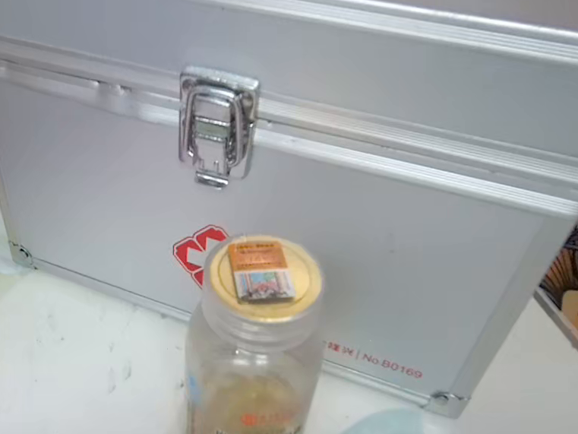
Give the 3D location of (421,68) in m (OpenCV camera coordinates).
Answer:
(0.039, -0.042, 0.174)

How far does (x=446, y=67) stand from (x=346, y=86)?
3.0 cm

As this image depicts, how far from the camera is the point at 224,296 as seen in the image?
0.154 m

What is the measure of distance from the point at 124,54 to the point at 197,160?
0.155 feet

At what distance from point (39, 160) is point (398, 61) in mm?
164

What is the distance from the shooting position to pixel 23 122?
22.0cm

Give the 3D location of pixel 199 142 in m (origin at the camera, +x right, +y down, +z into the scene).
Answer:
(-0.036, -0.026, 0.197)

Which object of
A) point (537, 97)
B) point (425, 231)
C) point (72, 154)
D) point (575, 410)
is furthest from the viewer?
point (575, 410)

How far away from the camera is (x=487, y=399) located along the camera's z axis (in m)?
0.267

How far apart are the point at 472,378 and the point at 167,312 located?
14.5 centimetres

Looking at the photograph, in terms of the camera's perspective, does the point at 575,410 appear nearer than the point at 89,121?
No

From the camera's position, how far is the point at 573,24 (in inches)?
6.56

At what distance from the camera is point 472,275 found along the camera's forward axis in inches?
8.12

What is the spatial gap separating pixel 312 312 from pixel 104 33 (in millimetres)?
125

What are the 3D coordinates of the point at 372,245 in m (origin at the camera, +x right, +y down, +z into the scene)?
(0.030, 0.011, 0.210)

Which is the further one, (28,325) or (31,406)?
(28,325)

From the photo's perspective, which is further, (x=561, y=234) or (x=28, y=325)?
(x=28, y=325)

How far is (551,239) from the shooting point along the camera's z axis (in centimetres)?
19.2

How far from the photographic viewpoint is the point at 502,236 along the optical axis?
196 millimetres

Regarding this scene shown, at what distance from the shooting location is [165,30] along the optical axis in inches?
7.27

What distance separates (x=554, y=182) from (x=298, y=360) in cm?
9.7

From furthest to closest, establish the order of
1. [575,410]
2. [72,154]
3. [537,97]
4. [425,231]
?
[575,410] → [72,154] → [425,231] → [537,97]

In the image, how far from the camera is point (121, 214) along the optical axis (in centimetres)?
23.5
